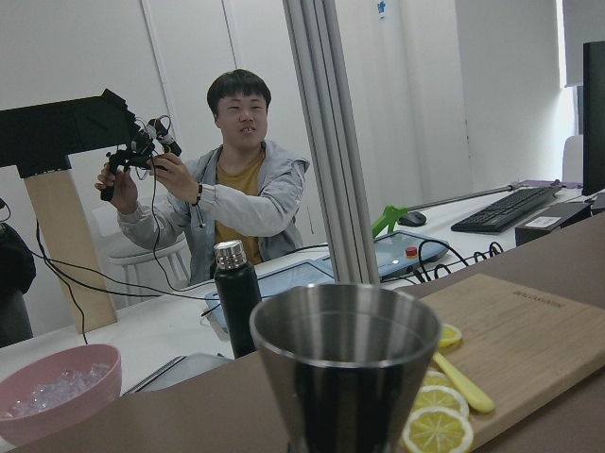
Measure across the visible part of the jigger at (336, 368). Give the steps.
Real span ≈ 5.9 cm
Opposite edges: (264, 368), (427, 368)
Span in pixels = 427 − 264 = 163 px
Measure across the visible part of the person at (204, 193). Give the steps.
Real span ≈ 57.2 cm
Opposite edges: (129, 238), (283, 147)
Span in pixels = √((283 − 129)² + (238 − 147)²) = 179 px
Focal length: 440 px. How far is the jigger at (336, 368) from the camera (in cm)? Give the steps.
Distance = focal length × real span / span in pixels = 440 × 5.9 / 163 = 15.9 cm
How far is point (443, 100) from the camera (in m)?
2.411
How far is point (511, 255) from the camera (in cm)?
77.7
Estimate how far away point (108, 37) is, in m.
2.172
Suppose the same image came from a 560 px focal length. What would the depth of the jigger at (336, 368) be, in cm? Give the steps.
Distance = focal length × real span / span in pixels = 560 × 5.9 / 163 = 20.3 cm
